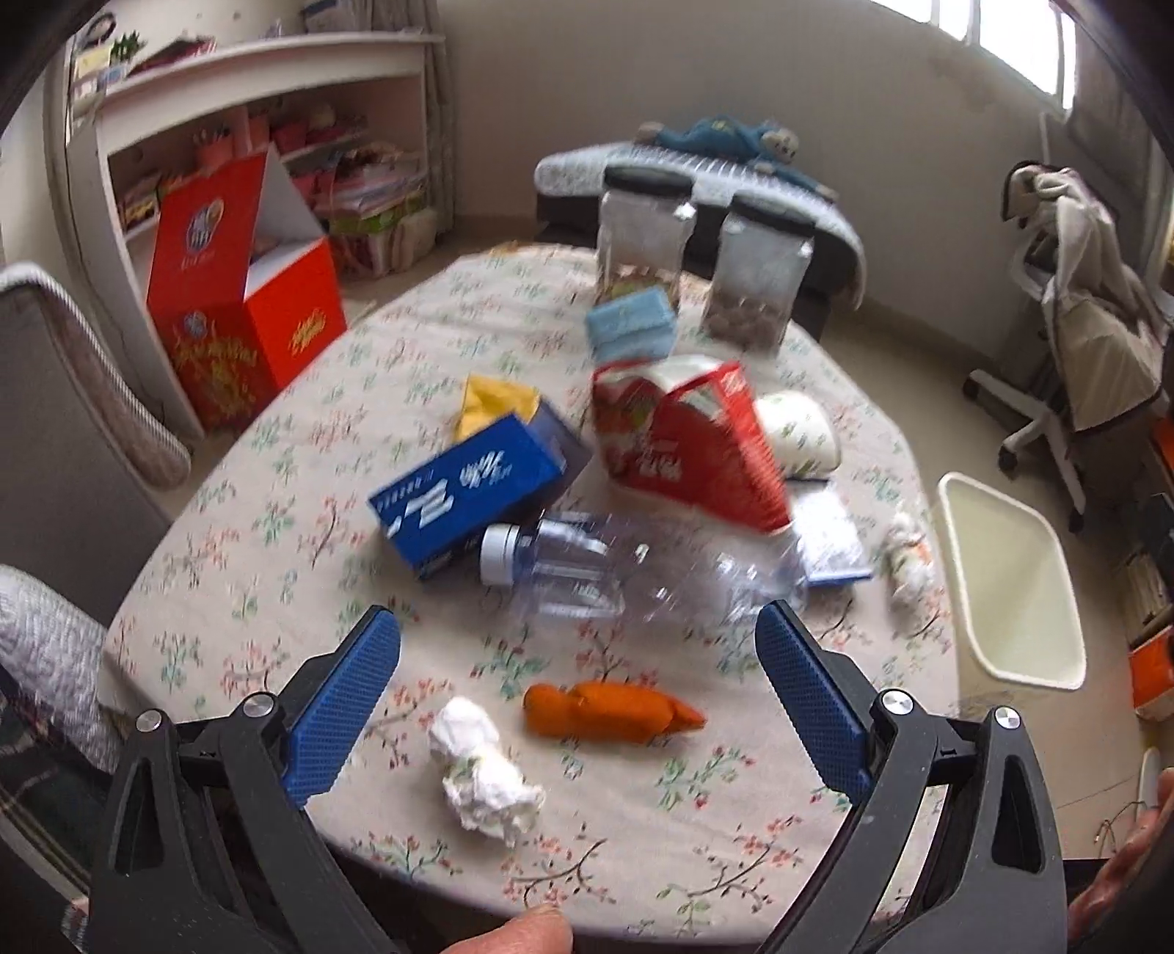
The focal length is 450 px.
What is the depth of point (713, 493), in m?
0.211
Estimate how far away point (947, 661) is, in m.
0.211
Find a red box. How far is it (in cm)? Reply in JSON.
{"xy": [238, 326], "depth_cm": 51.7}
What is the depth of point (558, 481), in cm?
24.9
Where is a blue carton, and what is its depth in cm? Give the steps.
Location: (438, 511)
Edge pixels: (390, 541), (552, 443)
Size in pixels = √((552 − 390)² + (541 − 443)²) = 189 px
Physical size ≈ 11.0 cm
Distance = focal length × physical size / size in pixels = 450 × 11.0 / 189 = 26.2 cm
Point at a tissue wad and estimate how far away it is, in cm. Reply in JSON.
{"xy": [486, 789], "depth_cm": 15.9}
